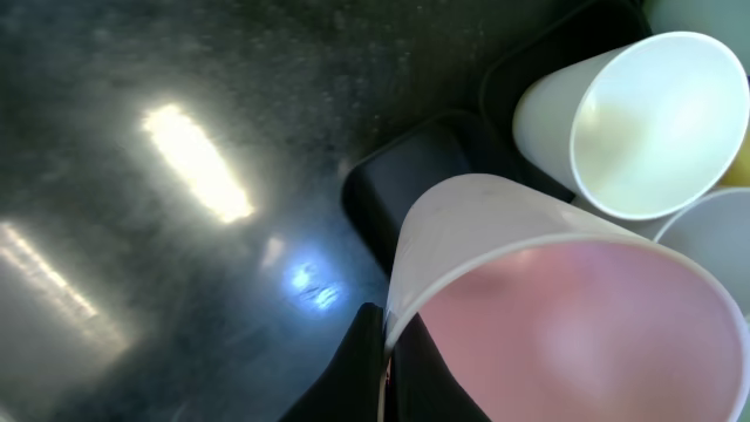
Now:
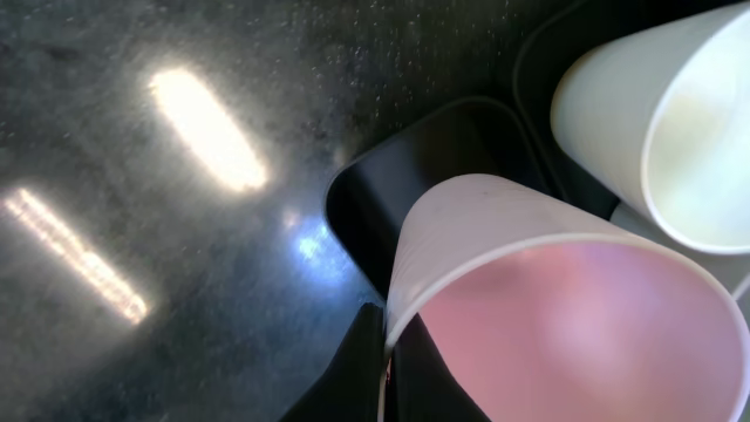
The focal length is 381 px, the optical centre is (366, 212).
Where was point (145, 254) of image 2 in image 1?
[178, 252]
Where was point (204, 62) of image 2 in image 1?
[236, 89]
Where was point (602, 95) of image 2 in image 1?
[547, 108]
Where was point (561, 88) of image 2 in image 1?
[519, 107]
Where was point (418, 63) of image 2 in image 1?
[408, 89]
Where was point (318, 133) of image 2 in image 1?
[327, 145]
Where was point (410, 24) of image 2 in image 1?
[400, 59]
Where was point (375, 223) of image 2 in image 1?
[375, 220]
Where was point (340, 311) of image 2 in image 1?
[346, 299]
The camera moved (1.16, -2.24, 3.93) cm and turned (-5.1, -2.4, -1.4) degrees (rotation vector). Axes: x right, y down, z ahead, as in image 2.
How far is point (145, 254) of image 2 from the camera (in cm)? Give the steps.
Match in image 1: (178, 252)
Lens distortion: small
With the camera's turn undone = (178, 252) rotated by (5.1, 2.4, 1.4) degrees = (198, 213)
Shift in x = 198 − 145 = 53 px
Pixels from centre = 198 − 366 = -168 px
Depth = (focal length × move right − pixels from centre × move ahead) / shift = (381 × 1.16 − (-168) × 3.93) / 53 = (441.96 − (-660.24)) / 53 = 1102.2 / 53 = 20.8 cm
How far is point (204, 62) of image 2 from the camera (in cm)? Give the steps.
Match in image 1: (236, 89)
Lens distortion: small
With the camera's turn undone = (236, 89) rotated by (5.1, 2.4, 1.4) degrees = (253, 49)
Shift in x = 253 − 204 = 49 px
Pixels from centre = 253 − 366 = -113 px
Depth = (focal length × move right − pixels from centre × move ahead) / shift = (381 × 1.16 − (-113) × 3.93) / 49 = (441.96 − (-444.09)) / 49 = 886.05 / 49 = 18.1 cm
